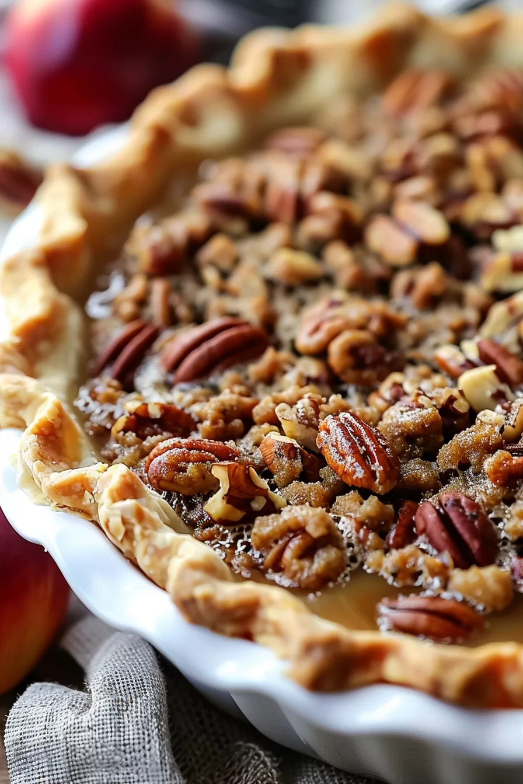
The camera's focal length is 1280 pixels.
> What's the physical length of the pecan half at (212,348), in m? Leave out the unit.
0.032
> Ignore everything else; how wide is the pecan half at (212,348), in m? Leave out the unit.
0.015
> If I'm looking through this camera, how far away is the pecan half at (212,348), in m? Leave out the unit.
0.374
